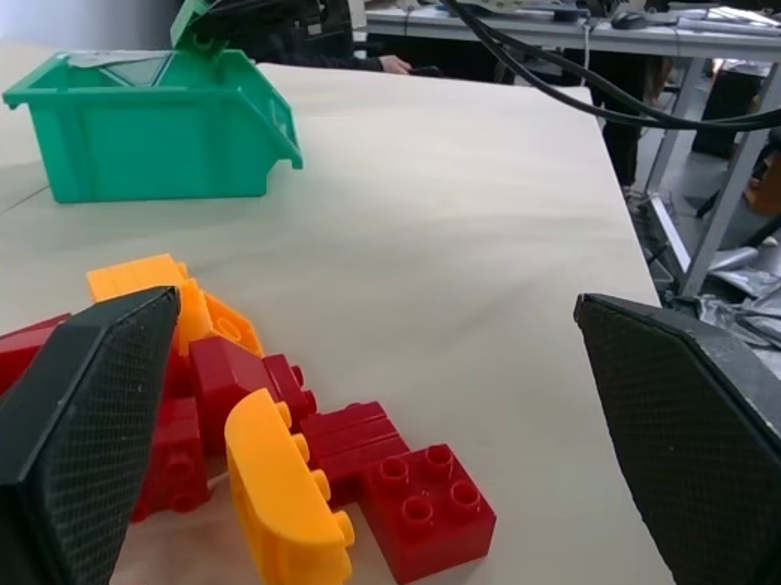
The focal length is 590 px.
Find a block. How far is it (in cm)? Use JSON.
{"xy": [430, 518], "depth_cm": 16.4}
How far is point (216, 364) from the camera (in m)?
0.202
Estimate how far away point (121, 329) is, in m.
0.076
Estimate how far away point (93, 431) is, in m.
0.067
